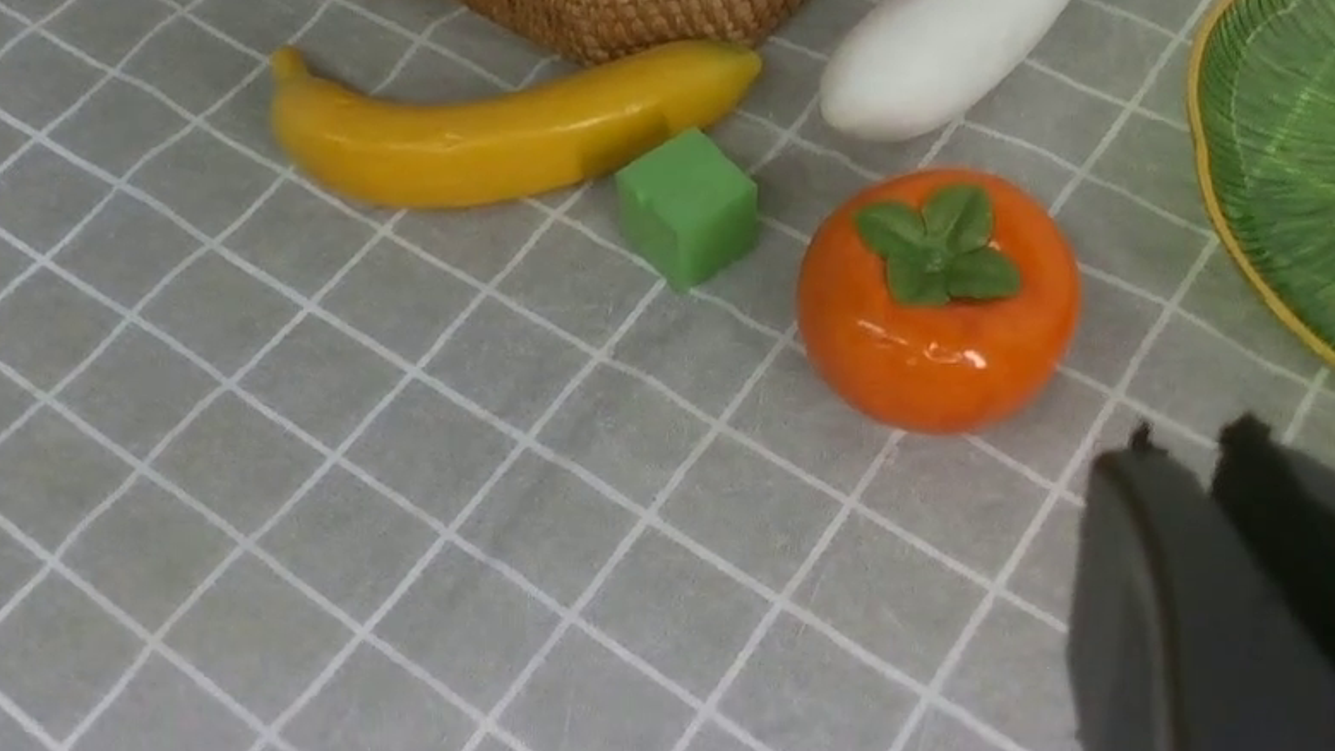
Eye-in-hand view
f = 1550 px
the persimmon width across (inches) = 3
shallower of the persimmon and the banana = persimmon
